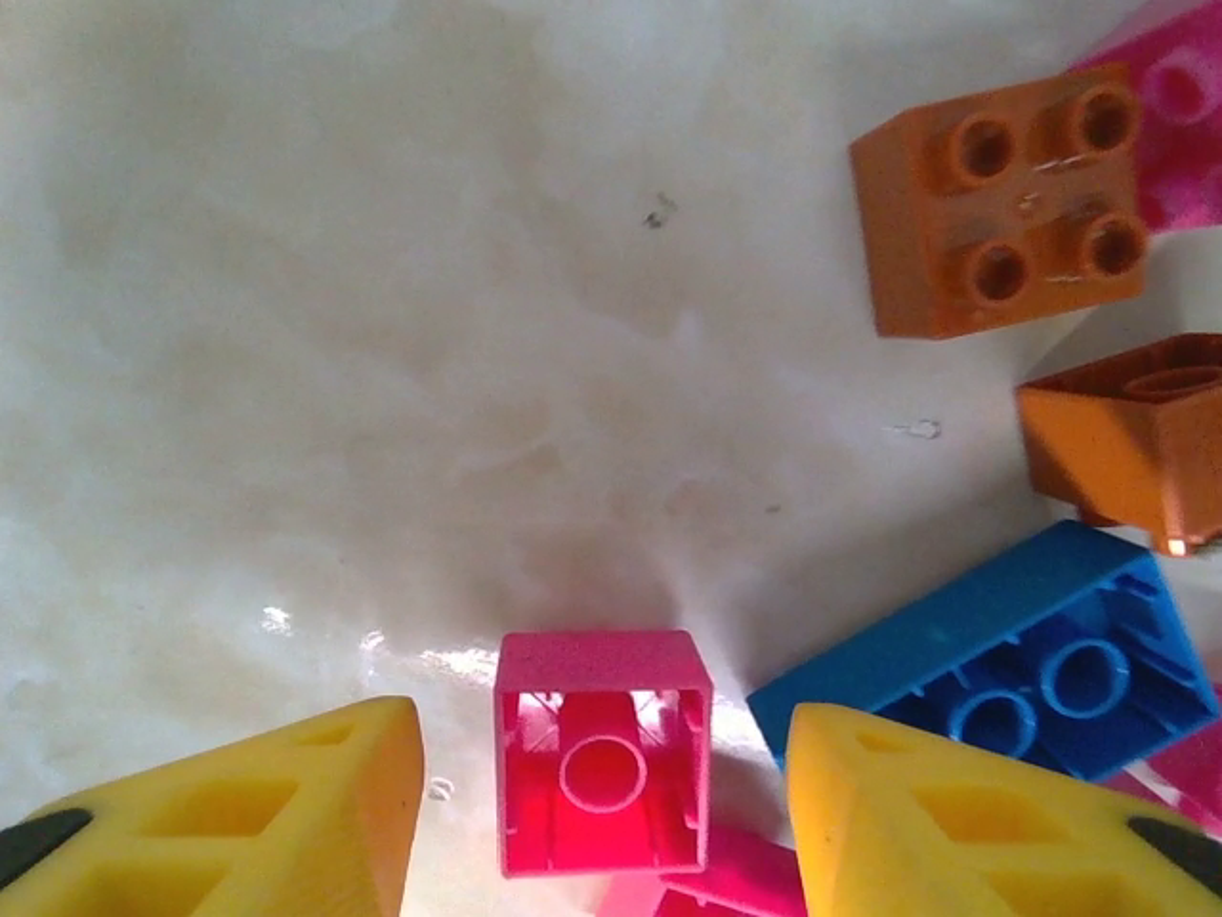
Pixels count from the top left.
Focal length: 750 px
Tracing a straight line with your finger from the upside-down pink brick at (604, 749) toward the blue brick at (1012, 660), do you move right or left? Right.
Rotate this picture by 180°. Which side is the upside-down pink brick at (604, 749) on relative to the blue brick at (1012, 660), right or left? Right.
